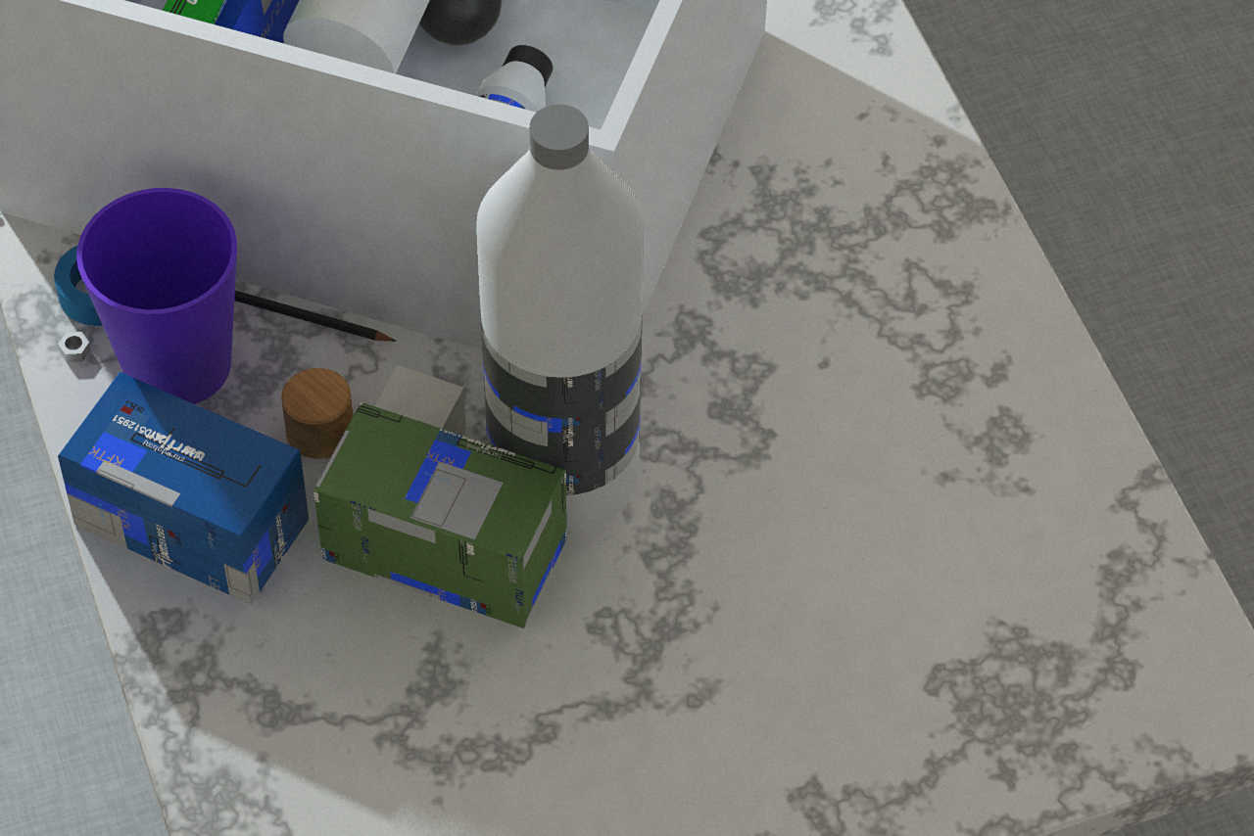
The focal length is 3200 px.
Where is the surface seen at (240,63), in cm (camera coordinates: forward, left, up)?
(177.3, 21.4, 19.7)

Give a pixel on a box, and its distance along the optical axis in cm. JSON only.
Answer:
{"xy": [442, 514], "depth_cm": 176.4}

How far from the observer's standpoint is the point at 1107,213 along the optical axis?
318.2cm

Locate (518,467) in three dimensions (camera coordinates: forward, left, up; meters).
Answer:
(1.782, 0.060, -0.028)

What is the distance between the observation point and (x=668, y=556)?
6.025ft

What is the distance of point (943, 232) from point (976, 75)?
1.34 meters

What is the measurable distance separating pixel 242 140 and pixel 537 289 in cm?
26.3

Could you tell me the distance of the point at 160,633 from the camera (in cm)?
180.4

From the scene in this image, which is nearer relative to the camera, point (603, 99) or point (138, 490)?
point (138, 490)

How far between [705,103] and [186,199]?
32.3 centimetres

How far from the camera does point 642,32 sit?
206.1 centimetres

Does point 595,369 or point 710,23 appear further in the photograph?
point 710,23

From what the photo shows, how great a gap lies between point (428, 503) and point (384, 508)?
24mm

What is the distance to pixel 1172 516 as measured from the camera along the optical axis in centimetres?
185.5

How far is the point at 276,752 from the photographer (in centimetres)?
176.1

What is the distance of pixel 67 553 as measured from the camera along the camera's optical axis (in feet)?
9.66

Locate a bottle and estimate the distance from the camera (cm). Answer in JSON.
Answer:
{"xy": [564, 315], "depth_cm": 167.2}

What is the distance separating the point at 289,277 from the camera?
6.319 ft

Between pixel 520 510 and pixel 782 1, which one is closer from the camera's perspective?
pixel 520 510
